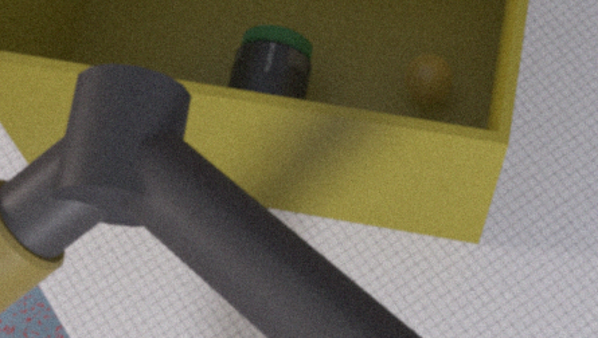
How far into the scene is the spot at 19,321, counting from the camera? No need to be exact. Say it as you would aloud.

One hundred sixty-seven centimetres.

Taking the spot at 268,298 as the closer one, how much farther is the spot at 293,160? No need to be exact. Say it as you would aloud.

Thirty-five centimetres.

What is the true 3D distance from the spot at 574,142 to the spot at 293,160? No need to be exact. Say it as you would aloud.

Twenty-eight centimetres.

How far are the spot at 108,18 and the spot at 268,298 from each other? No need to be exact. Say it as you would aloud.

Sixty centimetres.

